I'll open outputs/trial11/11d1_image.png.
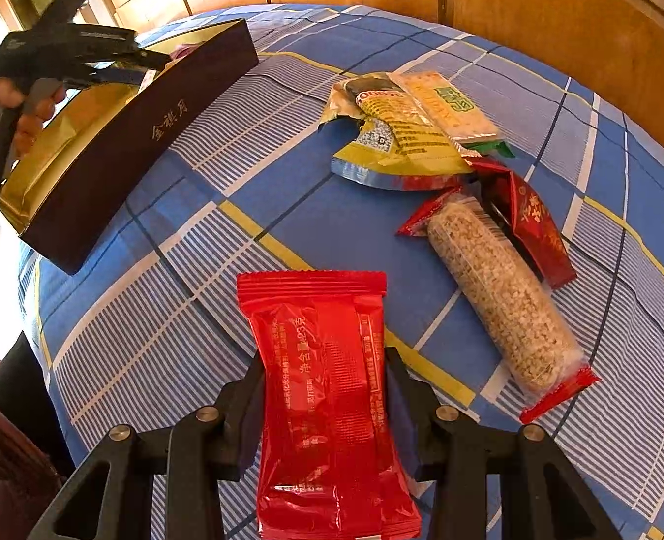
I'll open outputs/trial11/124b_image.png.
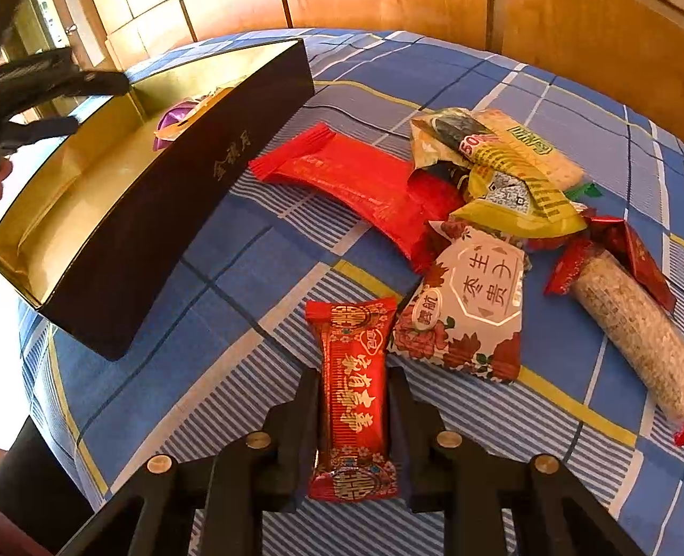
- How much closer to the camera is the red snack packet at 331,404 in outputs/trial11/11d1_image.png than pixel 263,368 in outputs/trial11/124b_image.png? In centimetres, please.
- 2.7 centimeters
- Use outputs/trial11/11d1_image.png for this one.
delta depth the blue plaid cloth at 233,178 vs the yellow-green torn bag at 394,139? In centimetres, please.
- ~4.0 centimeters
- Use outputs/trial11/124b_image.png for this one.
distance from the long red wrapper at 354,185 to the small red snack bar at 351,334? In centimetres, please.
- ~8.5 centimeters
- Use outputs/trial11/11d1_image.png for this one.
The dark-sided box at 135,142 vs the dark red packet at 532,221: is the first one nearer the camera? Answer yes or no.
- No
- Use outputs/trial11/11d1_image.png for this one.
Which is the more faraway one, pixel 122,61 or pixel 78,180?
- Pixel 122,61
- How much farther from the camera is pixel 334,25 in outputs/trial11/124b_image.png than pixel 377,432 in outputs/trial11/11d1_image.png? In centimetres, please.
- 34.8 centimeters
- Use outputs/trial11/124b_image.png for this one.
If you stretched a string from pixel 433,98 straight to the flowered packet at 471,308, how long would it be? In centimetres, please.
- ~20.9 centimeters
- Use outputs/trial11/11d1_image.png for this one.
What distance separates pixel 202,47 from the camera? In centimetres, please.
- ~18.2 centimeters
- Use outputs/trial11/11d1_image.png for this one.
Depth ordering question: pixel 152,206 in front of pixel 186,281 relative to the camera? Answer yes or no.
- No
